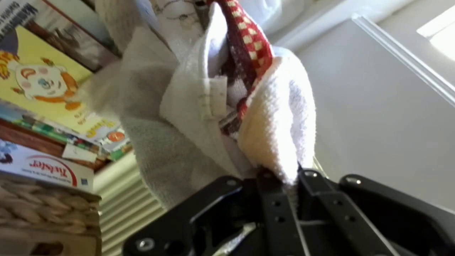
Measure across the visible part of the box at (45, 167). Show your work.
Real size ≈ 4.5 cm
Opposite edges: (42, 180), (49, 154)
Apparent size = √((49 − 42)² + (180 − 154)²) = 27 px
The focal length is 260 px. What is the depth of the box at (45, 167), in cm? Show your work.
Distance = focal length × real size / apparent size = 260 × 4.5 / 27 = 43.3 cm
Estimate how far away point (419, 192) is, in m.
0.27
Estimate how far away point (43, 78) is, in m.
0.33
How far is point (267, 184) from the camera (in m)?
0.12
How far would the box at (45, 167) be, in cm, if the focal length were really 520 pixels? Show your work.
Distance = focal length × real size / apparent size = 520 × 4.5 / 27 = 86.7 cm
